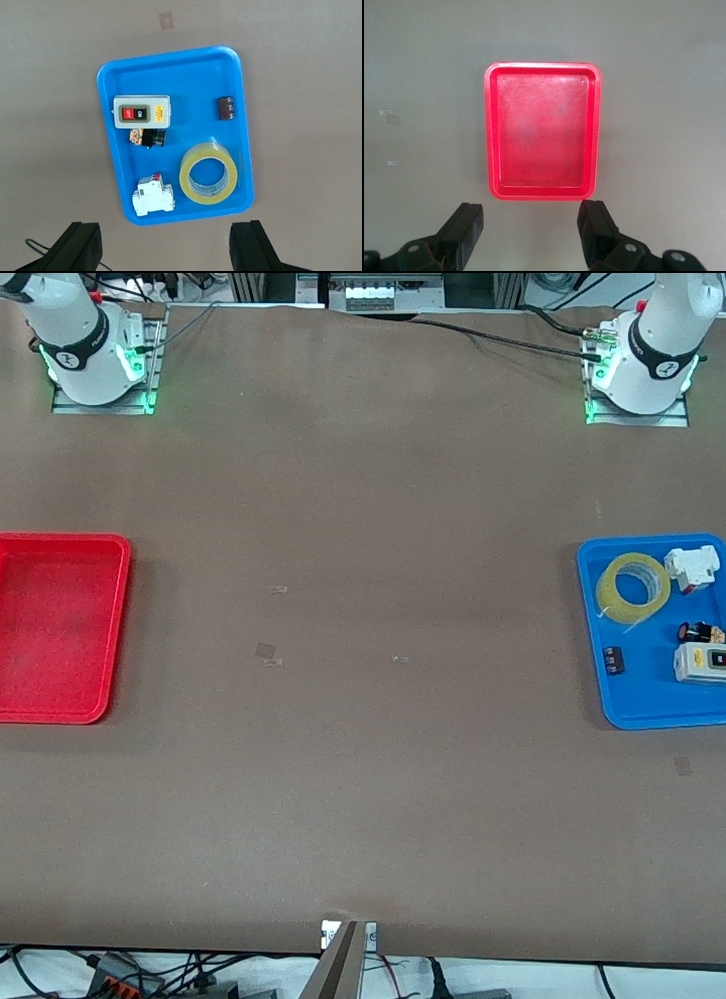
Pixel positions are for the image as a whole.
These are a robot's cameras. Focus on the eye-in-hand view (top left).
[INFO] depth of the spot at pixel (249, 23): 53.3 centimetres.
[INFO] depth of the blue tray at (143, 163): 60.4 centimetres.
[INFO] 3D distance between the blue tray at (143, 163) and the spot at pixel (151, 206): 8.8 centimetres.
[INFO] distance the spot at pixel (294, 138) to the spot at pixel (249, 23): 24.3 centimetres.
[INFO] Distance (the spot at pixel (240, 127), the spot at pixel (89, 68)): 30.8 centimetres.
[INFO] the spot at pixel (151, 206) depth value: 58.6 centimetres.
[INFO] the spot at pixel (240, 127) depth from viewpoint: 55.4 centimetres.
